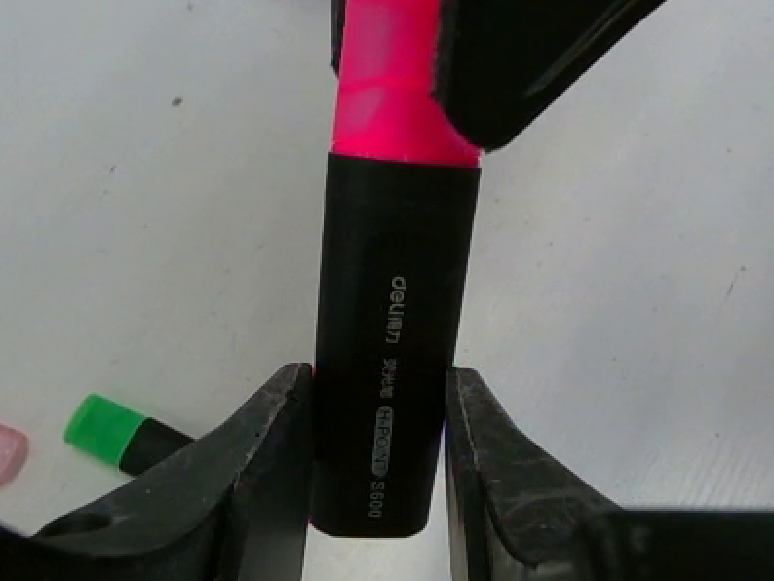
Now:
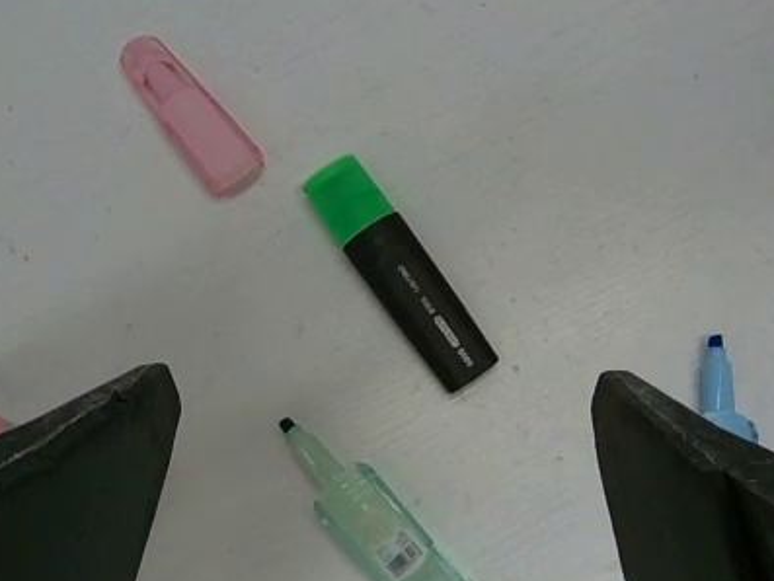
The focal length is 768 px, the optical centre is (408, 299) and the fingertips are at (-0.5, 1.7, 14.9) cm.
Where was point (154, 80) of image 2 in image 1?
out of view
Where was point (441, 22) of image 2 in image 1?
[119, 255]
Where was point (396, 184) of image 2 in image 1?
[140, 395]
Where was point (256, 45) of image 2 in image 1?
out of view
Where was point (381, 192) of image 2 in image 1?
[129, 409]
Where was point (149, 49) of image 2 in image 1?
out of view
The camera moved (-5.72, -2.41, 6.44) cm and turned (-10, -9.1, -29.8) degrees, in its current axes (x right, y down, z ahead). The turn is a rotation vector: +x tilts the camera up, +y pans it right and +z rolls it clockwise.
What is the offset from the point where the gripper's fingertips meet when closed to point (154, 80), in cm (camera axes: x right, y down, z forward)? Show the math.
In image 1: out of view, so can't triangulate
Estimated depth ≈ 33.0 cm
Right of the camera = (x - centre x) × depth / focal length = (154 - 408) × 33.0 / 768 = -10.9 cm
Down from the camera = (y - centre y) × depth / focal length = (80 - 299) × 33.0 / 768 = -9.4 cm
From the fingertips = (right, down, depth) - fingertips = (-10.9, -9.4, 33.0) - (-0.5, 1.7, 14.9) = (-10.4, -11.1, 18.1) cm
Between the fingers? no
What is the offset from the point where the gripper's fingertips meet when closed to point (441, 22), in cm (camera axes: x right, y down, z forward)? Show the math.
In image 1: (119, 255)
Lens distortion: small
With the camera's turn undone = (119, 255) rotated by (10, 9.1, 29.8) degrees = (331, 20)
Disparity in x = 331 - 441 = -110 px
Pixels from centre = 331 - 408 = -77 px
Depth = (focal length × move right - pixels from centre × move ahead) / disparity = (768 × (-5.72) - (-77) × 6.44) / (-110) = (-4392.96 - (-495.88)) / (-110) = -3897.08 / (-110) = 35.4 cm
Right of the camera = (x - centre x) × depth / focal length = (441 - 408) × 35.4 / 768 = 1.5 cm
Down from the camera = (y - centre y) × depth / focal length = (22 - 299) × 35.4 / 768 = -12.8 cm
From the fingertips = (right, down, depth) - fingertips = (1.5, -12.8, 35.4) - (-0.5, 1.7, 14.9) = (2.0, -14.5, 20.5) cm
Between the fingers? no
